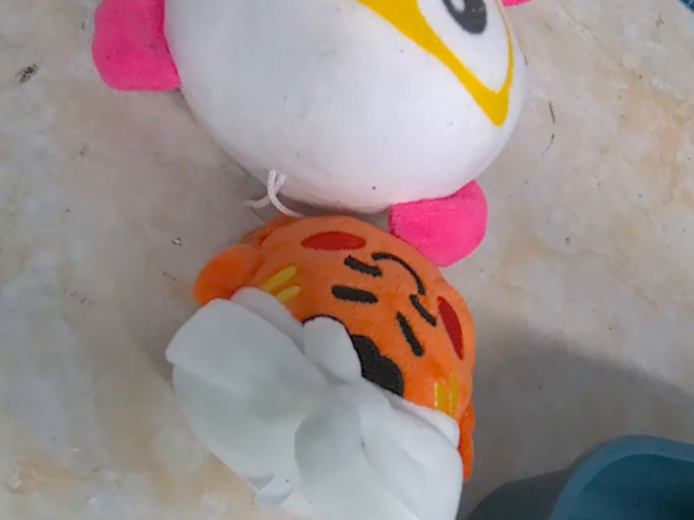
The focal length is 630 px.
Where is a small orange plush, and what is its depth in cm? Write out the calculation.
Position in the image: (335, 267)
Opposite edges: (245, 236), (472, 382)
Span in pixels = sqrt((472 - 245)^2 + (382 - 236)^2) = 270 px
True span: about 8.6 cm
Distance from the camera = focal length * true span / span in pixels = 630 * 8.6 / 270 = 20.1 cm
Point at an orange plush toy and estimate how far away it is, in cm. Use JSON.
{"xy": [322, 358], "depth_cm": 16.3}
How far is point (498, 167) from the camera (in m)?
0.291
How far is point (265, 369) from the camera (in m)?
0.164
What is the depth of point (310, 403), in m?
0.160
